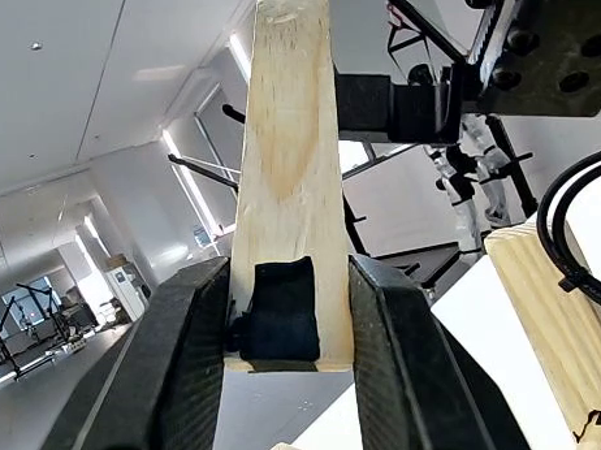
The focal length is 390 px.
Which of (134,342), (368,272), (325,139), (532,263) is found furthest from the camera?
(532,263)

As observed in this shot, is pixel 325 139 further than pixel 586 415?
No

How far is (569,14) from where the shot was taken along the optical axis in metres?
0.08

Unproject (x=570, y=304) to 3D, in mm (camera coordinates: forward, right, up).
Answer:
(191, 130, -39)

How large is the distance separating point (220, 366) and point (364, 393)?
31 millimetres

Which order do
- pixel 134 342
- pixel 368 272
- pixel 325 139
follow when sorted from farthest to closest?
pixel 325 139, pixel 368 272, pixel 134 342

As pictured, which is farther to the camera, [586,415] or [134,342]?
[586,415]

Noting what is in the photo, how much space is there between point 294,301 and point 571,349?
0.18 metres

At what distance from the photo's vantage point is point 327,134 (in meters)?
0.12

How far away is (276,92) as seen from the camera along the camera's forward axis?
0.12m

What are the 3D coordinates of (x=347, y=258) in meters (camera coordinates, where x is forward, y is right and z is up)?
(0.096, 0.012, -0.008)

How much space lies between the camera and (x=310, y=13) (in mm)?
138

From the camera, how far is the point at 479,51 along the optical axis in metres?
0.12

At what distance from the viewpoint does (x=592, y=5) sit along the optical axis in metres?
0.08

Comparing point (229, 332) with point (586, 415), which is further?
point (586, 415)

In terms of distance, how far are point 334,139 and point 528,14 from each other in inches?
2.08

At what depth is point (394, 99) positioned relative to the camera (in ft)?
0.48

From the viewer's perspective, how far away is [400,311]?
68mm

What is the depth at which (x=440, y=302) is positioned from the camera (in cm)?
71.2

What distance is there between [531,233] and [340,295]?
0.15m

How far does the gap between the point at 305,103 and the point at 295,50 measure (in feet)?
0.07

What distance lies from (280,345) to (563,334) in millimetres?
177

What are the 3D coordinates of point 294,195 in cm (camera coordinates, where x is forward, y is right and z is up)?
(10.6, -0.2, 0.8)
